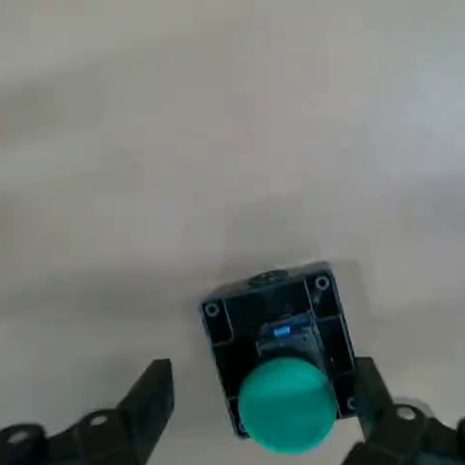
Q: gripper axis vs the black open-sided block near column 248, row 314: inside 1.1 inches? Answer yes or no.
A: yes
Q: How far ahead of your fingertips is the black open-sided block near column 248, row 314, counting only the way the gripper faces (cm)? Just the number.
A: 4.3
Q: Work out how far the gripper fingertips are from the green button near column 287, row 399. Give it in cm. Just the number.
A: 1.7
